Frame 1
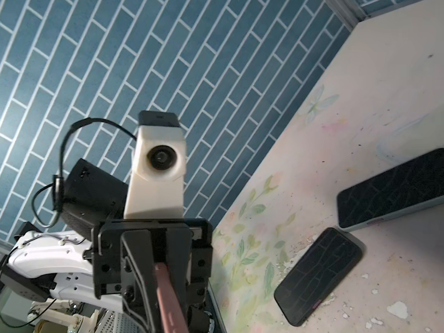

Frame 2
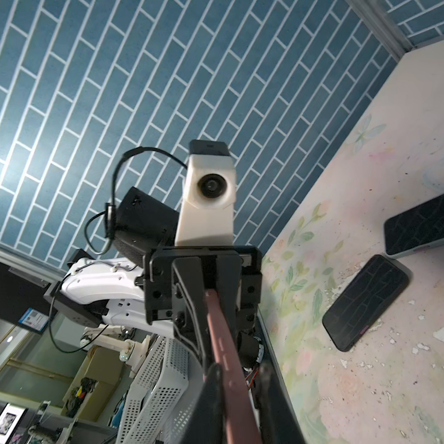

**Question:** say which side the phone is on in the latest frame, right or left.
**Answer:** right

